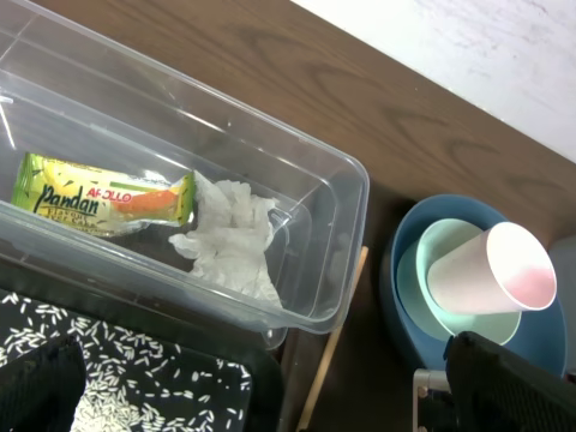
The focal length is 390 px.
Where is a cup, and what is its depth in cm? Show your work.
Pixel: (493, 277)
Edges: (488, 230), (494, 312)
Size in pixels = √((494 - 488)² + (312 - 230)²) = 82 px
Real size ≈ 6.8 cm
Depth = focal length × real size / size in pixels = 390 × 6.8 / 82 = 32.3 cm
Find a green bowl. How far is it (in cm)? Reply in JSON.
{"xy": [448, 233], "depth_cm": 36.9}
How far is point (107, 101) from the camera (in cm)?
31.4
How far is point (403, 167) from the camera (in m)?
0.457
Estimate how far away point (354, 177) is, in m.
0.287
